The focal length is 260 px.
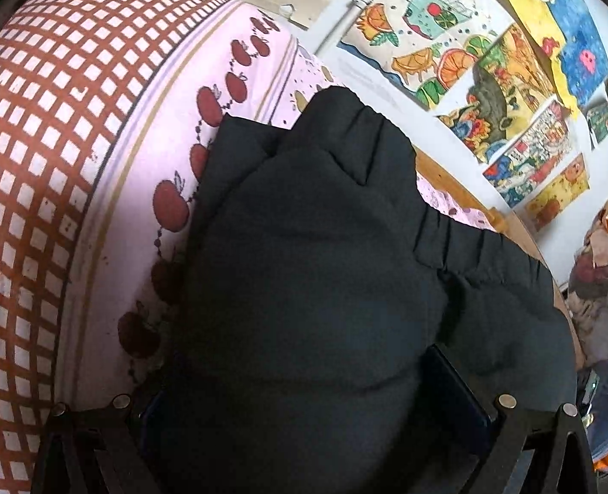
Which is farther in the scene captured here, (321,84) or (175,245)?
(321,84)

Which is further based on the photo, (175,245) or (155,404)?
(175,245)

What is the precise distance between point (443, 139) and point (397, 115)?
14.4 cm

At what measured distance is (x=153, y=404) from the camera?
6.5 cm

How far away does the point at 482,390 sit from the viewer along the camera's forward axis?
0.066m

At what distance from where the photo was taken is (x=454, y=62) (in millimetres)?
395

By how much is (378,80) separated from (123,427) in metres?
0.594

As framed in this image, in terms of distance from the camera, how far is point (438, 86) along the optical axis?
448mm

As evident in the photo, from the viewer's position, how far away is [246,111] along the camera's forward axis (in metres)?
0.126

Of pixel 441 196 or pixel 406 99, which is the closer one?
pixel 441 196

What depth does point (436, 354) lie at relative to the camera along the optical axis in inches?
3.61

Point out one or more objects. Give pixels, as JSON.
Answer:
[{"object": "gathered elastic waistband", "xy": [468, 247]}, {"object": "black garment", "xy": [319, 250]}, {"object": "red checked cover", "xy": [31, 164]}]

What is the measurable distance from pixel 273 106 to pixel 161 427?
0.164m

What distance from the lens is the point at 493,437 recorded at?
0.151 ft

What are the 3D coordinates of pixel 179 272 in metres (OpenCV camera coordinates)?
(-0.052, 0.010, 0.102)

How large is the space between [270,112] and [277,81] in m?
0.030

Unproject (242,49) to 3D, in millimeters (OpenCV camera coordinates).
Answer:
(-37, -118, 122)

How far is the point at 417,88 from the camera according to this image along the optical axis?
1.493 feet
